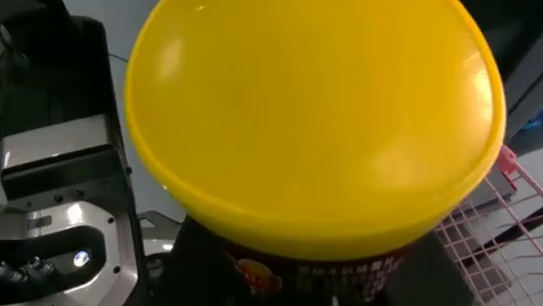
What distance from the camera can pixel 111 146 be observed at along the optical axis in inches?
17.37

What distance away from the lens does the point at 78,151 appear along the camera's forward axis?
43.1cm

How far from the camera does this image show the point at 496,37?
381 mm

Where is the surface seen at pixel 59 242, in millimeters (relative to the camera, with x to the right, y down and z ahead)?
(-226, 96, 399)

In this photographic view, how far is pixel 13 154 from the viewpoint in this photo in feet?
1.373

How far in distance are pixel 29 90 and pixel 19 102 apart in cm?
1.9

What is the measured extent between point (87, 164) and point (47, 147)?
0.163 ft

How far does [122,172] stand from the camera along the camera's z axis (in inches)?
17.60

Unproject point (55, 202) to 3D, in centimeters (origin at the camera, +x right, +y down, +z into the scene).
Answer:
(-24.6, 5.6, 42.1)

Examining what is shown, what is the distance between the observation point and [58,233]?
0.392 metres

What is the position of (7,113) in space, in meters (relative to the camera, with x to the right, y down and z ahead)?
(-0.326, -0.048, 0.449)

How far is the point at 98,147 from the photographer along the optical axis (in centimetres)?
43.7

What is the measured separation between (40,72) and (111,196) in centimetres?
21.0

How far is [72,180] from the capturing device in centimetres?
43.7

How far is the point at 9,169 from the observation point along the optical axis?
0.409m

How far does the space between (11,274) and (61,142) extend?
150 millimetres

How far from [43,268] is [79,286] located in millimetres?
44

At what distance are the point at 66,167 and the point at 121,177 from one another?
62 millimetres
